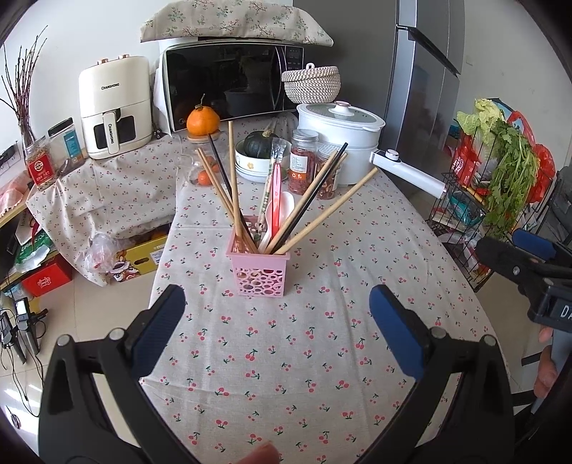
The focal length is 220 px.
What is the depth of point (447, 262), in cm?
35.6
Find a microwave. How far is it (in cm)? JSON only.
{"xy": [237, 74], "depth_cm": 52.2}
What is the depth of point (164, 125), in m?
0.563
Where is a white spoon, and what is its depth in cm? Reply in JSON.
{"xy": [286, 198], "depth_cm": 28.3}
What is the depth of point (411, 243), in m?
0.407
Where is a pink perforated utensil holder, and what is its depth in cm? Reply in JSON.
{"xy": [259, 274], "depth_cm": 28.4}
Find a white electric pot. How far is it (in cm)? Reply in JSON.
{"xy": [338, 123], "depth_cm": 42.6}
